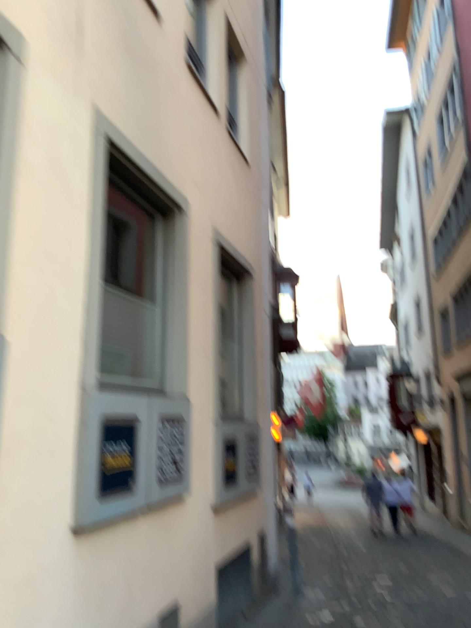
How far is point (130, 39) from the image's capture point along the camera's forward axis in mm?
3715

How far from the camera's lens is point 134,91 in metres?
3.71

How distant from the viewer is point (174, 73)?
14.8ft

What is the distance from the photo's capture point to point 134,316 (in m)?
3.93

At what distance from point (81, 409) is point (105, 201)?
5.35 ft

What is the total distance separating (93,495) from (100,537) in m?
0.29

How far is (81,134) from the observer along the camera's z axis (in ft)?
9.84

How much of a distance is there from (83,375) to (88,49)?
1.96 m

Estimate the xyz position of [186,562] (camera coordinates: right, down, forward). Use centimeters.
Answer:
(-37, 196, 401)

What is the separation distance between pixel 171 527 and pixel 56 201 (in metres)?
2.45

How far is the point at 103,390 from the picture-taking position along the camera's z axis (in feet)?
9.88

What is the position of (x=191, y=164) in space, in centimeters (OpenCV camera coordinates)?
(-38, -127, 464)

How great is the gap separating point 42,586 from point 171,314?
2.16 meters

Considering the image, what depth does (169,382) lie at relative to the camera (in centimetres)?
403

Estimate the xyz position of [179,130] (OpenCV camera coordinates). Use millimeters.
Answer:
(-475, -1520, 4457)

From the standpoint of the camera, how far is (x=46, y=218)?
104 inches

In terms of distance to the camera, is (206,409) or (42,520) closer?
(42,520)

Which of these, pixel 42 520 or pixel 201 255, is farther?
pixel 201 255

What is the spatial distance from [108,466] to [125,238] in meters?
1.72

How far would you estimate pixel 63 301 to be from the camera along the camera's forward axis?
2742mm
